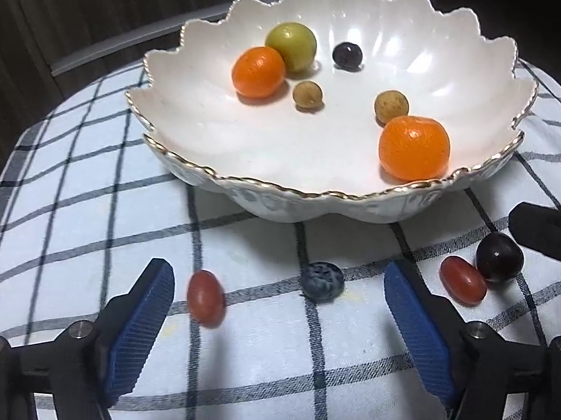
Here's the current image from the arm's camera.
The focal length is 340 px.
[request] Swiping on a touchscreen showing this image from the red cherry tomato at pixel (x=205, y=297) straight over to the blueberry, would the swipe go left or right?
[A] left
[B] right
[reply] [B]
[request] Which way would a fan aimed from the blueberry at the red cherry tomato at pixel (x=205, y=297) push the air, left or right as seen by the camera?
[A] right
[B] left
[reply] [B]
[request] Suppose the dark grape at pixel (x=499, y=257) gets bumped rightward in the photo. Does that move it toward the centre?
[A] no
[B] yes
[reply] [A]
